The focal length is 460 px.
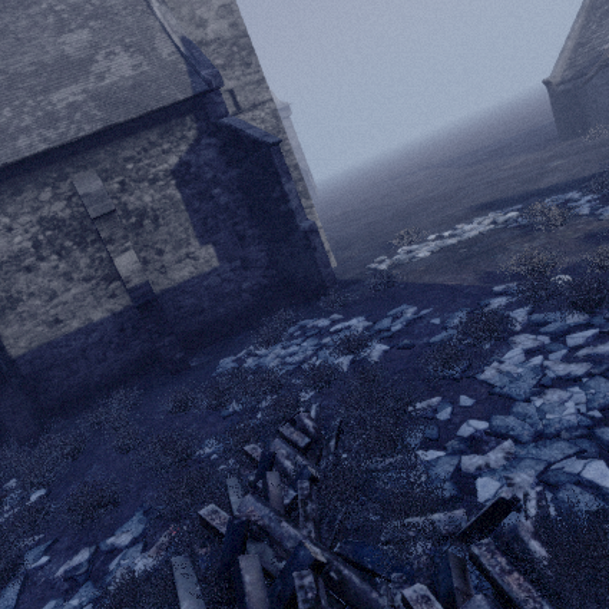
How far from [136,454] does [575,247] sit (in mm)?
9812

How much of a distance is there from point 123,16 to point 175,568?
1575cm

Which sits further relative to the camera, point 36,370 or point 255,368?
point 36,370

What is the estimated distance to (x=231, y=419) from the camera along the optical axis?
8487 millimetres

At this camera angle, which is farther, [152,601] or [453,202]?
[453,202]

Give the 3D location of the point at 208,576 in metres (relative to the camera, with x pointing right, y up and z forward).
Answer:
(-0.97, -2.73, 4.44)

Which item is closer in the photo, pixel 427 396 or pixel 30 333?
pixel 427 396

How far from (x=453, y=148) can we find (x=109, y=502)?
57.7 meters

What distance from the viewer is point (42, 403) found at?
41.2 feet

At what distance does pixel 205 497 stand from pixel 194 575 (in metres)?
1.26

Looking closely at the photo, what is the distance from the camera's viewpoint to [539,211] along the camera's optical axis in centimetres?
1326

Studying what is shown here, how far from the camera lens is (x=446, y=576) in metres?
3.67

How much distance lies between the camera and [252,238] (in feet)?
47.4

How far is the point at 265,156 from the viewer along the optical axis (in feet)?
43.2

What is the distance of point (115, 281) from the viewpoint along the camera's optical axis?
13.0m

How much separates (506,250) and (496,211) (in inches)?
182

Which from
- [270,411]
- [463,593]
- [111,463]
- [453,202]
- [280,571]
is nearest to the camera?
[463,593]

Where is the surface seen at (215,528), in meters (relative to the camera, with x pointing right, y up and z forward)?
(-0.96, -2.41, 4.79)

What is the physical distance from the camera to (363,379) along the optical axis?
765 centimetres

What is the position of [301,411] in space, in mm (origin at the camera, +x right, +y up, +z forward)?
(-62, -1621, 6840)

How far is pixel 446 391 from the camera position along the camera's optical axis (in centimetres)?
675

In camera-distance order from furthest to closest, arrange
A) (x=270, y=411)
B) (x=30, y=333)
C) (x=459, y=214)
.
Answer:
1. (x=459, y=214)
2. (x=30, y=333)
3. (x=270, y=411)

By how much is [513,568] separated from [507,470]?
4.79 ft
